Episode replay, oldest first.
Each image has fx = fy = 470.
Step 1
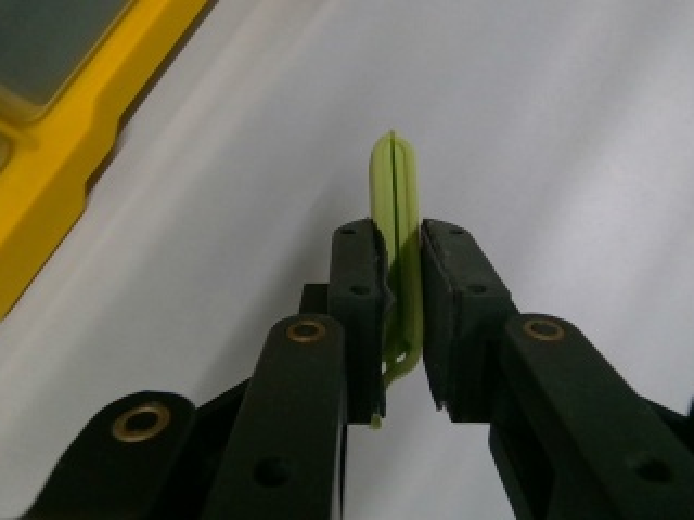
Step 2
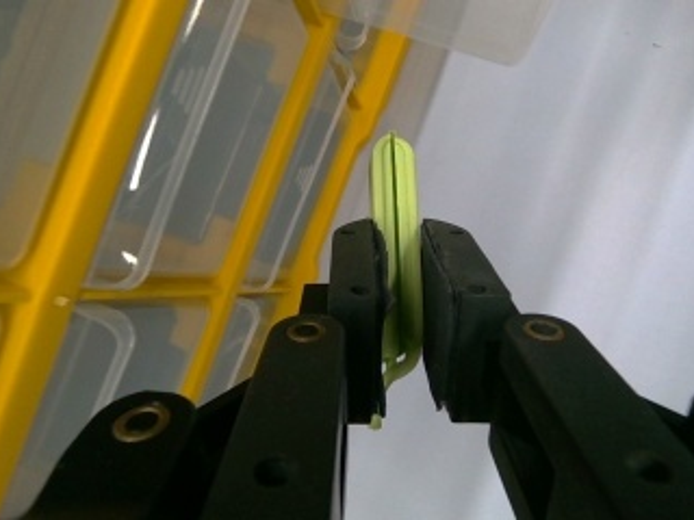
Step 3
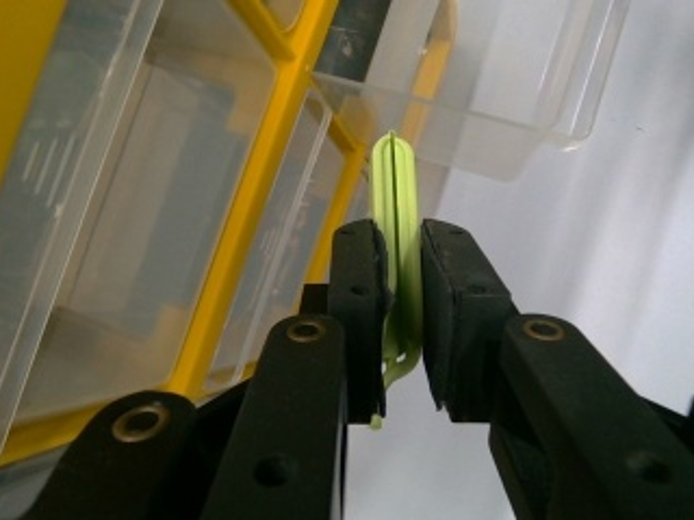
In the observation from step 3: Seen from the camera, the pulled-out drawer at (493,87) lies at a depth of 14 inches.
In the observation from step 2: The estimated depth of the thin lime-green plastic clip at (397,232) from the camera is 4 inches.
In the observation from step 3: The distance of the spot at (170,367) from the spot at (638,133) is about 13 inches.
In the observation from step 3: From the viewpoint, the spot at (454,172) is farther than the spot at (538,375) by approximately 12 inches.
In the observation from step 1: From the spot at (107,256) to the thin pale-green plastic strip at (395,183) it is 5 inches.
